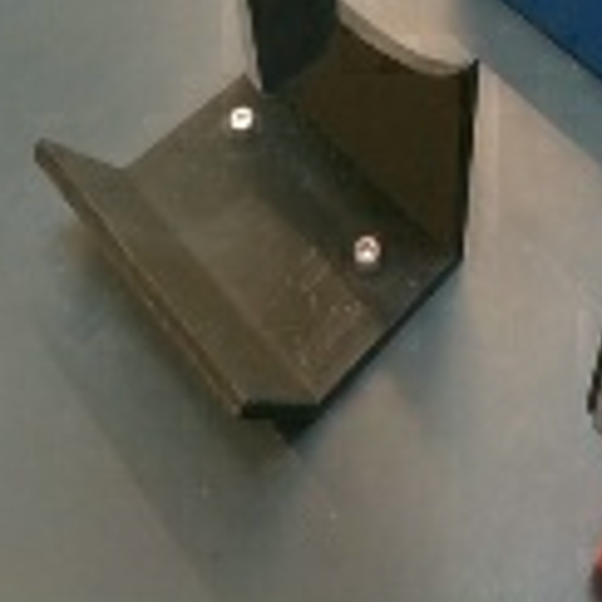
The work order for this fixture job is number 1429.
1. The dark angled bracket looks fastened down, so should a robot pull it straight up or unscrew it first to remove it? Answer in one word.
Unscrew
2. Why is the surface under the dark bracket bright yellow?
The surface under the bracket is grey, not bright yellow.
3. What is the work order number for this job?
Number 1429
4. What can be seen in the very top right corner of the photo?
Part of something plain blue
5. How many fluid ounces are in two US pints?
32 US fluid ounces
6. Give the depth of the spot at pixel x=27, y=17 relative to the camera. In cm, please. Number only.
39.2
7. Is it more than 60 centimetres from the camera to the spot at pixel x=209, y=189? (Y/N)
N.
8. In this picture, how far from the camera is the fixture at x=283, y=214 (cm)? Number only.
30.8
